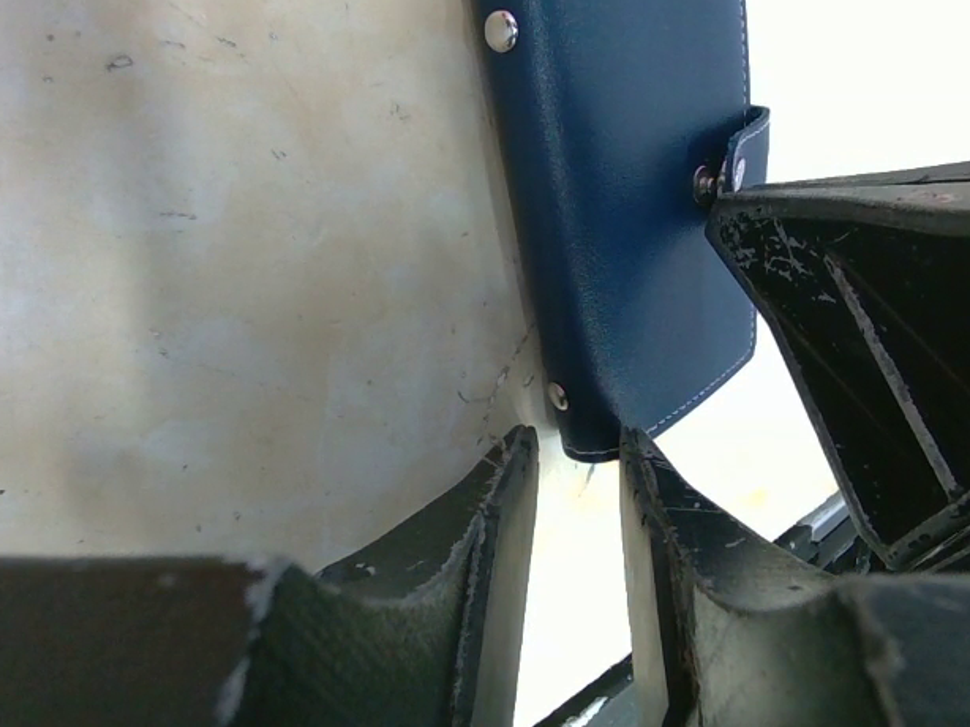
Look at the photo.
The camera sees the wallet at (616,60) at a depth of 13.3 centimeters.
From the fingertips, the distance to the silver stud at (501,26) comes to 8.3 centimeters.
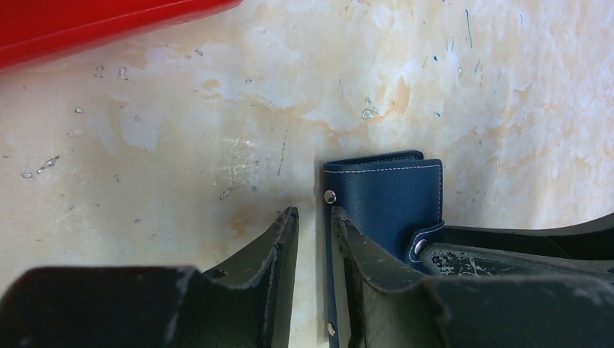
The camera sees the silver stud at (329,195) at a depth of 15.6 centimeters.
From the fingertips, the distance to the blue leather at (387,186) comes to 4.5 centimeters.
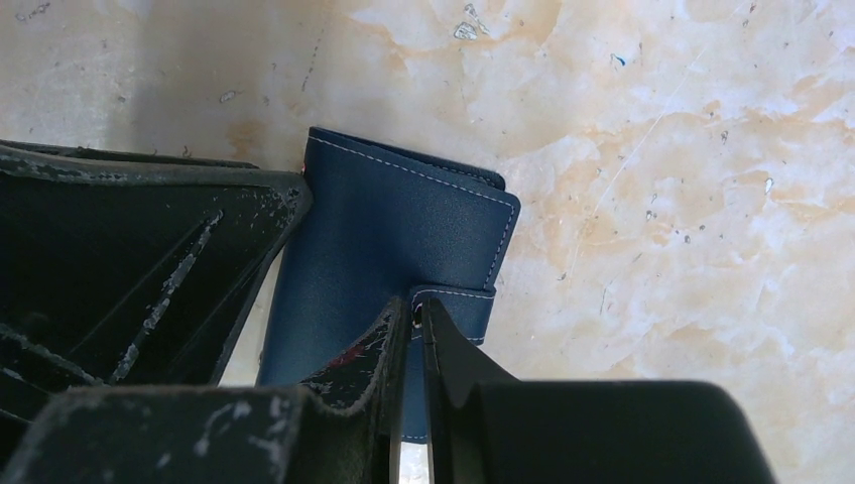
The camera sees the blue leather at a depth of 15.6 centimeters.
